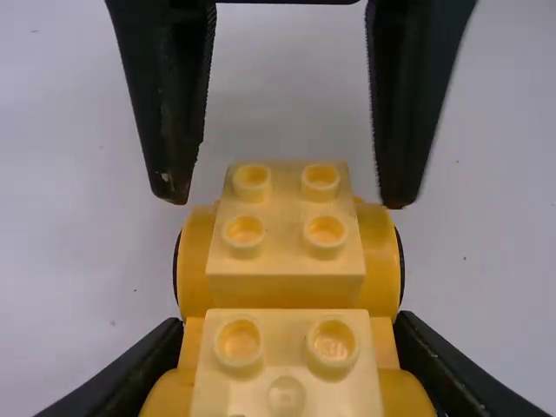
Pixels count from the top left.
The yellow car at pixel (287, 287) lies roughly 0.028 m from the fingertips.
